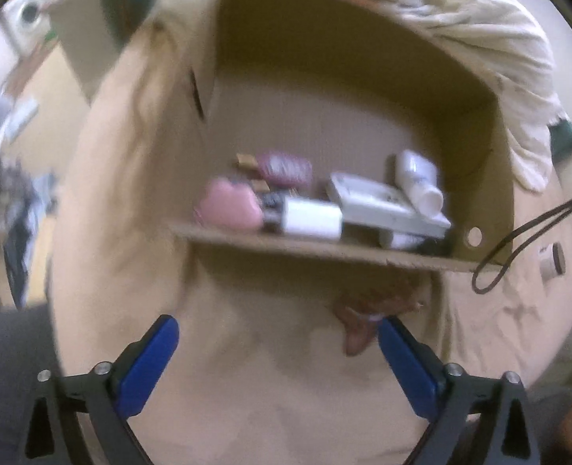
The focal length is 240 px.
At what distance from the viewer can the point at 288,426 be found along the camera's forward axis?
155 millimetres

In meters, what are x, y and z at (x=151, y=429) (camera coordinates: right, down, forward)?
(-0.112, 0.164, 0.130)

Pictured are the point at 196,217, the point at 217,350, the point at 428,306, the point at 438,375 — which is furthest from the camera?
the point at 428,306

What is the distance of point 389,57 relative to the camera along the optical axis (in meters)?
0.168

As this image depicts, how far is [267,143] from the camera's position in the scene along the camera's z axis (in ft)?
0.669

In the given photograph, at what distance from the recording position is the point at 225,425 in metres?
0.146

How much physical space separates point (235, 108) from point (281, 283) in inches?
6.24

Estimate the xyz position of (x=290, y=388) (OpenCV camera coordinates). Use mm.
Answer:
(4, 125, 167)

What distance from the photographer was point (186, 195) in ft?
0.559

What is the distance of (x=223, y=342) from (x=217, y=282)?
0.155 feet

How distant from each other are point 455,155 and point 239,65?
10.16 inches

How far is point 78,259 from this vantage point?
0.520 ft

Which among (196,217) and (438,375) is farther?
(196,217)

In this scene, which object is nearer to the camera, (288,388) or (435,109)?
(288,388)

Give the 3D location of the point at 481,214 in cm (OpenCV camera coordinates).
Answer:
(20.2, -2.2, 19.3)

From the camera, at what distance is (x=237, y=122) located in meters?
0.198

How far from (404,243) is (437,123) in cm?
17.8

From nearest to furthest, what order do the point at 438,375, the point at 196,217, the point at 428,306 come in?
the point at 438,375, the point at 196,217, the point at 428,306

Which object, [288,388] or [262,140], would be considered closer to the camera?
[288,388]

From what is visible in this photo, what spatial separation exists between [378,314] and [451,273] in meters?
0.114

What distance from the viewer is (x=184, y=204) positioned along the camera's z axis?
170mm

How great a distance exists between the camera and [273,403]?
0.160 meters

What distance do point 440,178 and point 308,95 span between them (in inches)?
7.05
